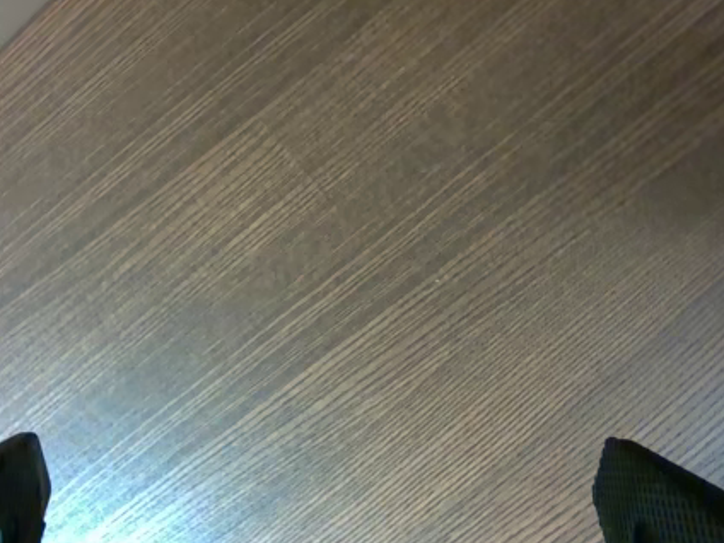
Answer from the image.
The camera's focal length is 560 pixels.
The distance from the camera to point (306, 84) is 281 mm.
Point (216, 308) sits 276 mm from the camera.
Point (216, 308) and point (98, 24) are 174 mm apart.
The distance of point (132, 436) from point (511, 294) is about 200 mm.
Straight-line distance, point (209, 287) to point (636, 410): 206 mm.
